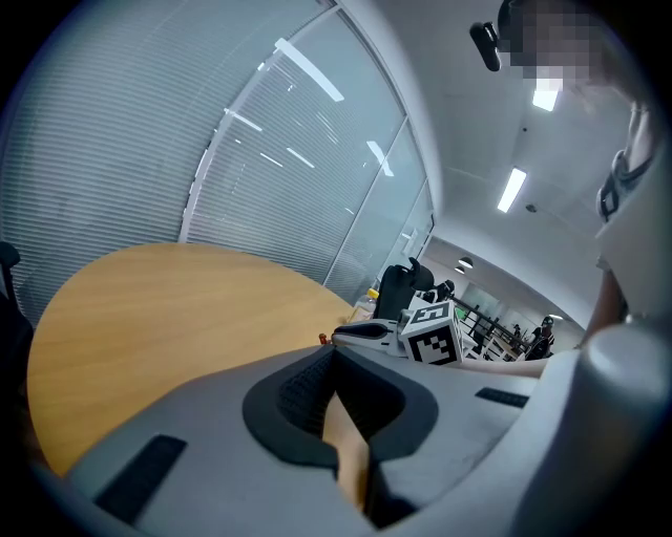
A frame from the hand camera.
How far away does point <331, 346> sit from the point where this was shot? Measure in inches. Estimated at 4.0 inches.
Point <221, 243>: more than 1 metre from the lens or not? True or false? false
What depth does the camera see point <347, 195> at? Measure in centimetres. 111.6 centimetres from the camera.
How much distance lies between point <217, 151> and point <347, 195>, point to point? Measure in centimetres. roughly 86.0 centimetres
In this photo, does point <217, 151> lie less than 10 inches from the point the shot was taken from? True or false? false
